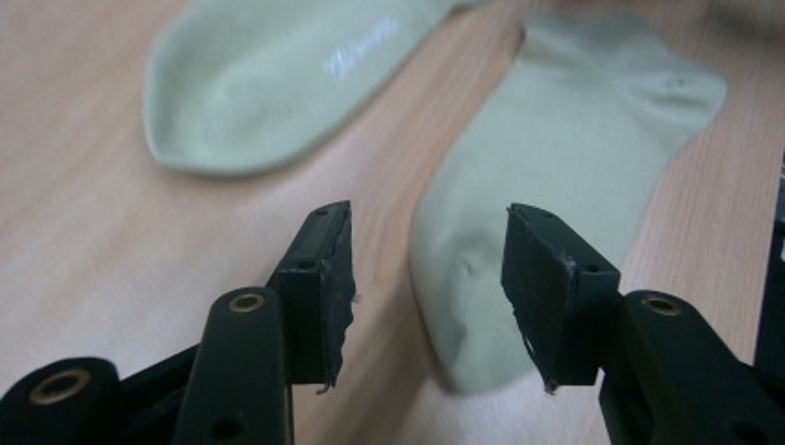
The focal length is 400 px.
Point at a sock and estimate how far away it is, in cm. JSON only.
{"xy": [600, 102], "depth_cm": 18.0}
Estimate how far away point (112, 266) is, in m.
0.127
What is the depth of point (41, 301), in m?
0.121
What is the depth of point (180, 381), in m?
0.066
